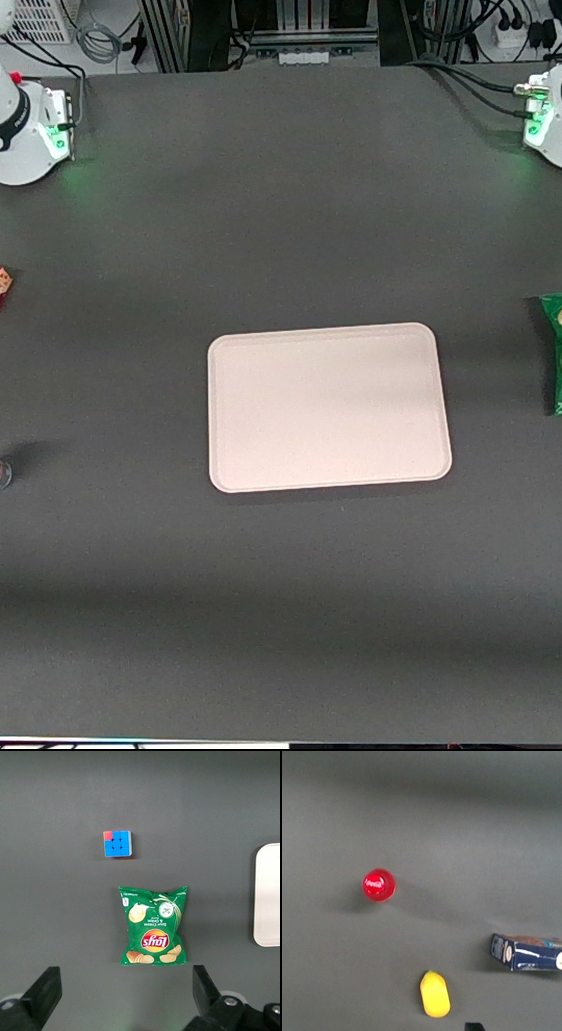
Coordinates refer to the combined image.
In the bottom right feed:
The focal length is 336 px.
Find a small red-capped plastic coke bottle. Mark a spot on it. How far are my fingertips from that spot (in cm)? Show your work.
Where the fingertips would meet: at (362, 1029), depth ≈ 15.5 cm
Small red-capped plastic coke bottle: at (377, 885), depth ≈ 50.1 cm
Ahead = object depth - fingertip depth = 50.1 - 15.5 = 34.6 cm
Right of the fingertips ≈ 0.2 cm
Down from the fingertips ≈ -9.6 cm
Straight-line distance = sqrt(ahead^2 + right^2 + down^2) = sqrt(34.6^2 + 0.2^2 + (-9.6)^2) = 35.9 cm
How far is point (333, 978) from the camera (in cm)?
62.9
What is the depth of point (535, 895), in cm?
61.2
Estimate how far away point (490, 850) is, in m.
0.609
